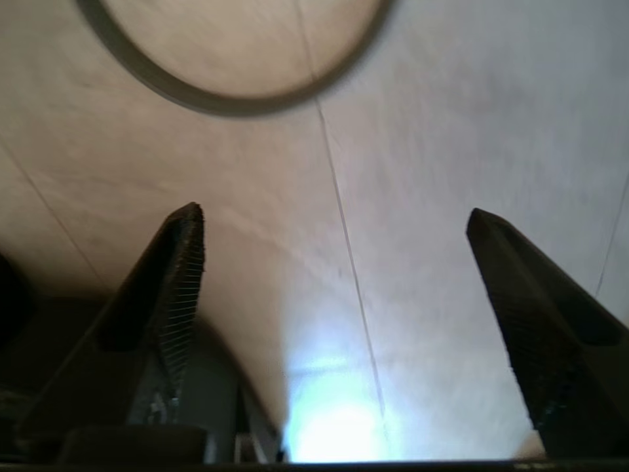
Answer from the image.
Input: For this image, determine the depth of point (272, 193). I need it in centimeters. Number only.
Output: 45.8
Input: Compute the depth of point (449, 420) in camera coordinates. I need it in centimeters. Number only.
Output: 75.9
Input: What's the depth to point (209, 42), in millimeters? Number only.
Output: 361
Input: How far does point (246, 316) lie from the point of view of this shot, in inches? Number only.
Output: 22.6
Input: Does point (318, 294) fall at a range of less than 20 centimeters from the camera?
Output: No.
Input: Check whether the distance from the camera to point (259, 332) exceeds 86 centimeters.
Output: No.
